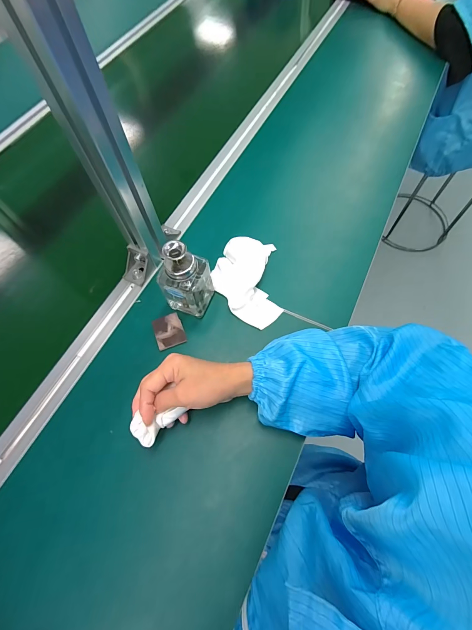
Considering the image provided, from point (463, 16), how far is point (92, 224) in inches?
37.76

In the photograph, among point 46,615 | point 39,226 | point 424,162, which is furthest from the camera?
point 424,162

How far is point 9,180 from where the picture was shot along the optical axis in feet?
1.966

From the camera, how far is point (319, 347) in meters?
0.333

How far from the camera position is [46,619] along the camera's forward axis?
11.50 inches

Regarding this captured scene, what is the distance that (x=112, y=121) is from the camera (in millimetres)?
295

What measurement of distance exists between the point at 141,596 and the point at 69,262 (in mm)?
736

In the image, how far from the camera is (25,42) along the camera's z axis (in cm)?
22.7

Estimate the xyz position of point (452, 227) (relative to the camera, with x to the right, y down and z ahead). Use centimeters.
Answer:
(94.1, -37.5, 126.3)

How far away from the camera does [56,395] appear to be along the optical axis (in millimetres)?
380

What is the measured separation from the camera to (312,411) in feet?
1.063

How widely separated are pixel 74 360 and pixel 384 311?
148.0cm

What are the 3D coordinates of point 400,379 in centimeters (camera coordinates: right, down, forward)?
(16.3, 6.4, 28.3)

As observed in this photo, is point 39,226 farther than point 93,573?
Yes

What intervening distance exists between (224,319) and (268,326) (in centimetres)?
6.4

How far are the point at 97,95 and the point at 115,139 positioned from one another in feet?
0.128

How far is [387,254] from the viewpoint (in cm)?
138.5

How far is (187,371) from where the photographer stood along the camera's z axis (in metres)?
0.313

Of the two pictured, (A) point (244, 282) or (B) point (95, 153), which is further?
(A) point (244, 282)

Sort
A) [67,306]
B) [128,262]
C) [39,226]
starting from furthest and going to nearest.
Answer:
[67,306]
[39,226]
[128,262]

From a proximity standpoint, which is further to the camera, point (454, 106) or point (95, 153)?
point (454, 106)

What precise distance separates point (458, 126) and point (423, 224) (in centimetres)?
59.7

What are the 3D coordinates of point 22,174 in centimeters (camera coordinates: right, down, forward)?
(-43.3, -28.2, 61.2)
